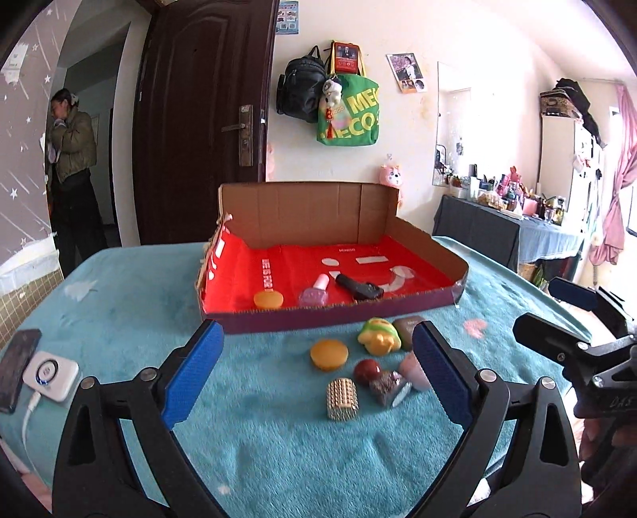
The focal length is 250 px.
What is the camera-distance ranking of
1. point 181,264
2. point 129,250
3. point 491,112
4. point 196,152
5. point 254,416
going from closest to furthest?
point 254,416 < point 181,264 < point 129,250 < point 196,152 < point 491,112

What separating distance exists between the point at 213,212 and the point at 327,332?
96.1 centimetres

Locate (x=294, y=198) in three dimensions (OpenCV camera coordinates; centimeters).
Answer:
(-4.3, -10.9, 47.2)

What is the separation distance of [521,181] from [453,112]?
87.2 cm

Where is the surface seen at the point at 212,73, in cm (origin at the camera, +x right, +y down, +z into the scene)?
(-45.6, -79.6, 79.5)

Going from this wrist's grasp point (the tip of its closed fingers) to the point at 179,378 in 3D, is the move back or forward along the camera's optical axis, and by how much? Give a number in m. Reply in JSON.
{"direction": "back", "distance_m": 0.065}

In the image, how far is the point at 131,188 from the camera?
43.67 inches

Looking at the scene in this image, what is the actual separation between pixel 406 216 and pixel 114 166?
1.891 metres

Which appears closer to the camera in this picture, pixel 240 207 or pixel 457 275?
pixel 457 275

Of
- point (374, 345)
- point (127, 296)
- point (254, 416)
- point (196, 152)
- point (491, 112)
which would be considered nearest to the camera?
point (254, 416)

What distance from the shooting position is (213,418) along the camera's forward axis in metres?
0.158

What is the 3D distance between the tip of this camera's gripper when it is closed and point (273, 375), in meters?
0.123

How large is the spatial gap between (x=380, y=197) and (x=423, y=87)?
1240 millimetres

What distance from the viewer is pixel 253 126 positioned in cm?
87.4

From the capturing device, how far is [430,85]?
1.157 meters

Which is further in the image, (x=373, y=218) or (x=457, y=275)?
(x=373, y=218)

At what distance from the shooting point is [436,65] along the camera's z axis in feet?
3.613

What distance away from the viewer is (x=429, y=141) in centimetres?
130.6

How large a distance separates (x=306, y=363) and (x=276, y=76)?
1333 millimetres

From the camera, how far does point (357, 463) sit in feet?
0.429

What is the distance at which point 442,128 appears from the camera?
1.282 m

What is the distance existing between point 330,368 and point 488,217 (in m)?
1.249

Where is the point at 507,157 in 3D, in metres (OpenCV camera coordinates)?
(1.532, -0.770, 1.411)

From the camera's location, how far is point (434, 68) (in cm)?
110.9

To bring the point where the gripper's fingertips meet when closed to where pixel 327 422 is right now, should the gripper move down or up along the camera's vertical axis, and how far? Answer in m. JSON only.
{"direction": "down", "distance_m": 0.103}

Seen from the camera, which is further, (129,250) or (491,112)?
(491,112)

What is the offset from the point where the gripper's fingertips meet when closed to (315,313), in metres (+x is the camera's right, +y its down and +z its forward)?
(-0.001, 0.029, 0.131)
